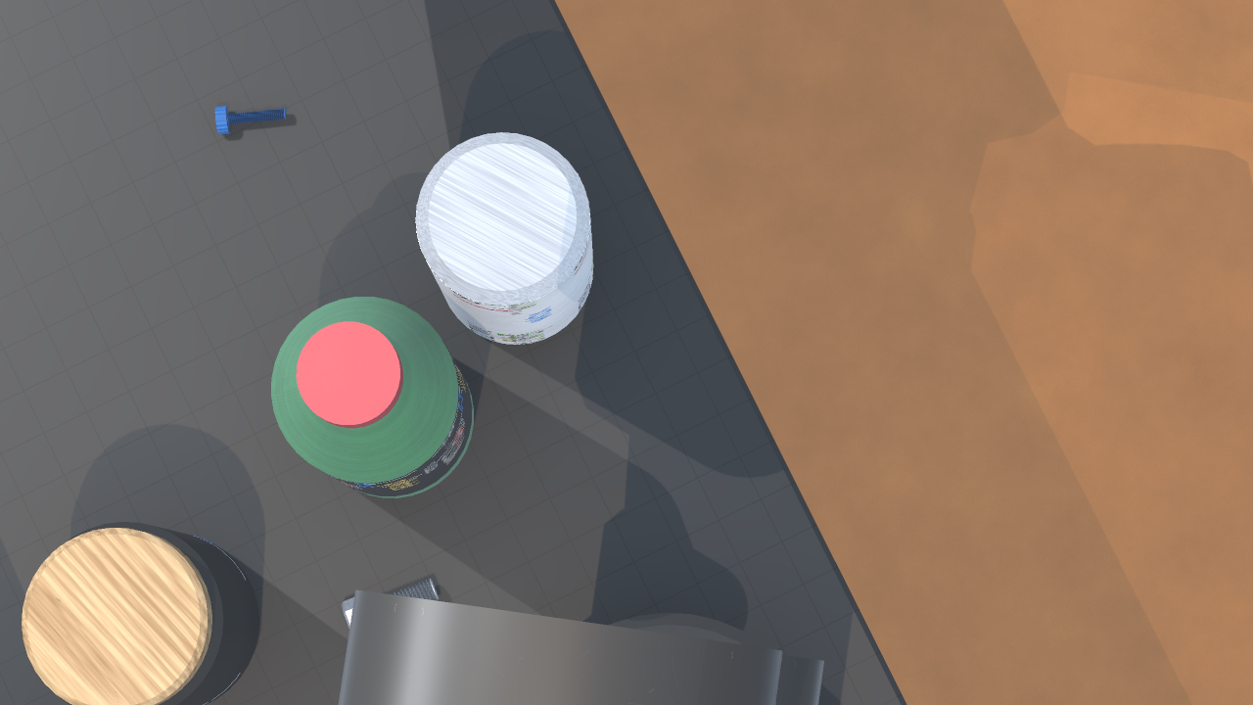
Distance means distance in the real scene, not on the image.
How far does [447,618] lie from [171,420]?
1.765 ft

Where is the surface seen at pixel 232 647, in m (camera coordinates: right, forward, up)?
(-0.126, 0.988, -0.094)

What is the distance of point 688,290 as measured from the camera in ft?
3.508

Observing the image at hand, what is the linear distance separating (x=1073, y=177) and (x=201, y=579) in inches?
37.28

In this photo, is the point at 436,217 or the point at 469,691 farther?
the point at 436,217

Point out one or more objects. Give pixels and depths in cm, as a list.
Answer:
- bottle (372, 398): 89.0 cm
- jar (139, 618): 93.6 cm

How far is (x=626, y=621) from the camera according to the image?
102.7 centimetres

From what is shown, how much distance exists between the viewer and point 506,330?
1.014 m

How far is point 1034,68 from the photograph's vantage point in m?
1.798

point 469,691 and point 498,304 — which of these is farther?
point 498,304

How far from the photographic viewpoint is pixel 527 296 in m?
0.937

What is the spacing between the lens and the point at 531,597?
1.059 m

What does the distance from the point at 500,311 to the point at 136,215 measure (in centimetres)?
17.7

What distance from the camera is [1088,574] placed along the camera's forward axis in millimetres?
1772

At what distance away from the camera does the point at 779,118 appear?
1795 millimetres

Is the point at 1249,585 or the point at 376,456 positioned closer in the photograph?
the point at 376,456

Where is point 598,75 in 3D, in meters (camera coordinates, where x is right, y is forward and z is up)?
(-0.016, 1.797, 0.161)

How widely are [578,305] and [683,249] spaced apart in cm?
74.8
